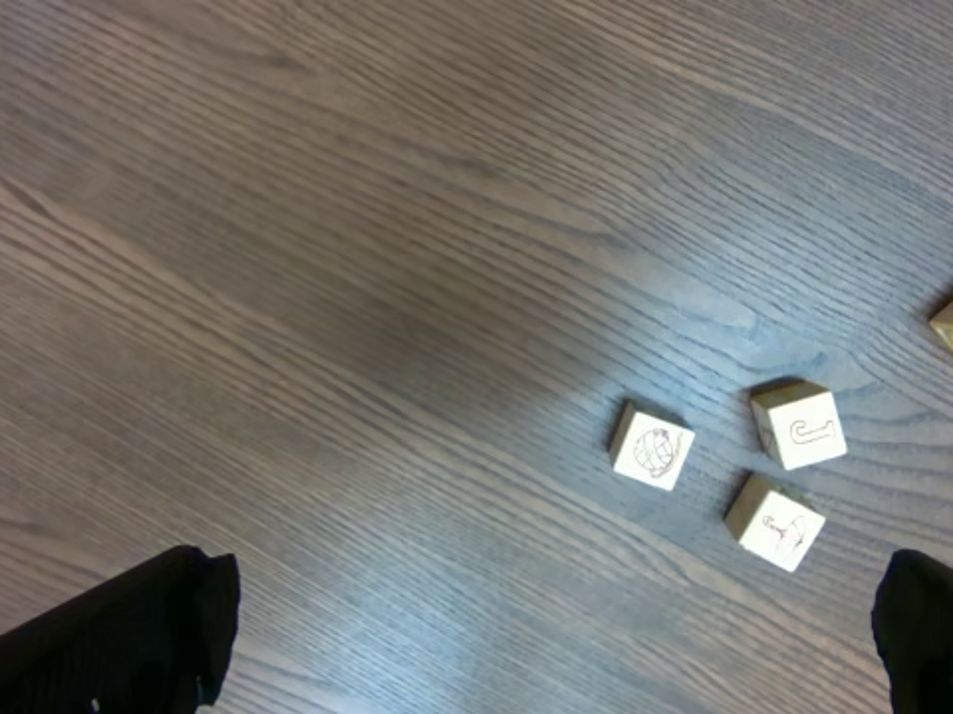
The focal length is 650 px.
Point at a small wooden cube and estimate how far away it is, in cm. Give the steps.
Location: (773, 524)
Edge pixels: (754, 551), (790, 497)
Apparent size = √((790 - 754)² + (551 - 497)²) = 65 px
Actual size ≈ 3.0 cm
Distance from the camera = focal length · actual size / apparent size = 650 · 3.0 / 65 = 30.0 cm
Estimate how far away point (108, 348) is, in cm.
33.4
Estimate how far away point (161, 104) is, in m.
0.317
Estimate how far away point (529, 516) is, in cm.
33.3
